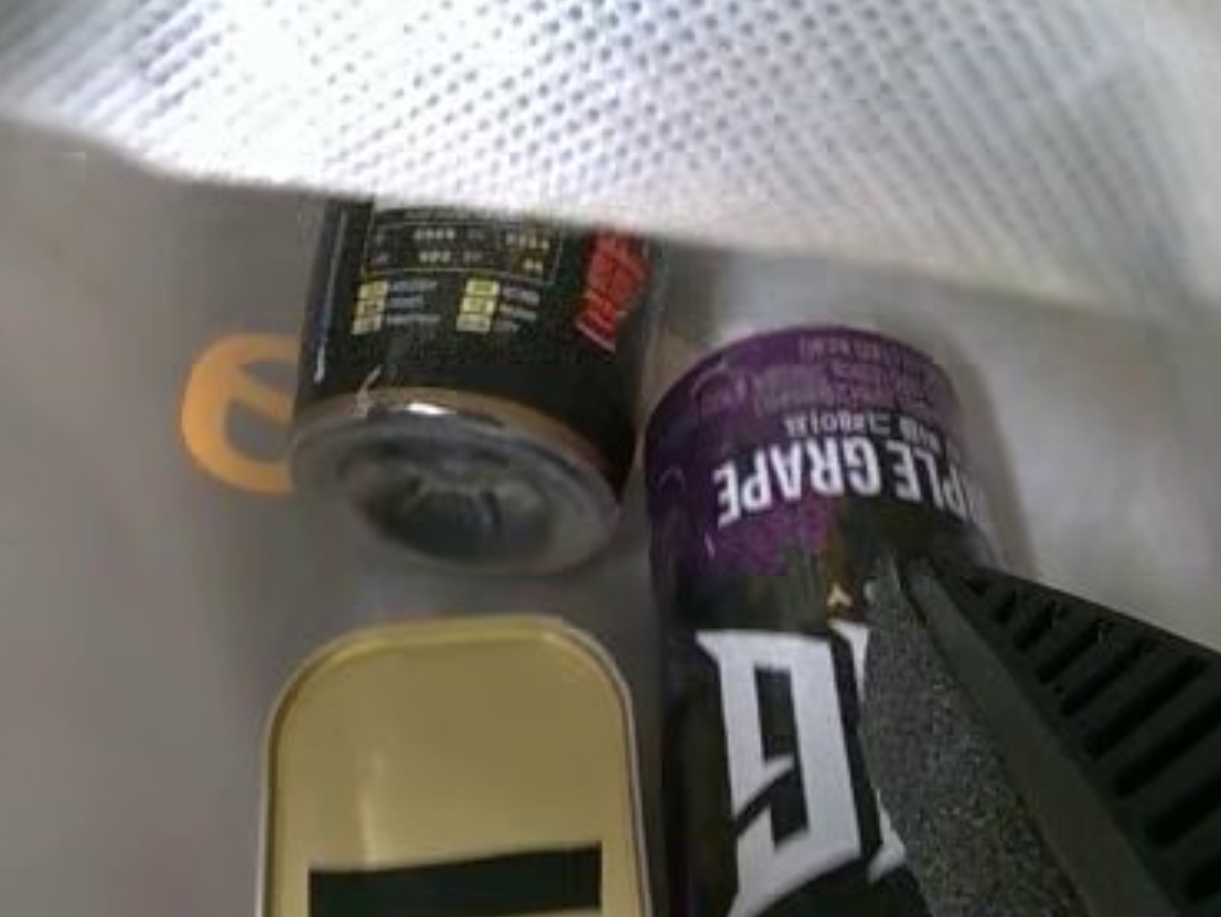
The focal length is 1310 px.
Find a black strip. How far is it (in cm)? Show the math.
Position in the image: (521, 885)
Opposite edges: (310, 906), (599, 876)
Apparent size = sqrt((599 - 310)**2 + (906 - 876)**2) = 291 px
Actual size ~ 4.2 cm
Depth = focal length * actual size / apparent size = 1310 * 4.2 / 291 = 18.9 cm
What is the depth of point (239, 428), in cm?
25.9
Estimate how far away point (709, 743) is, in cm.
17.7
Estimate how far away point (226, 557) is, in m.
0.24
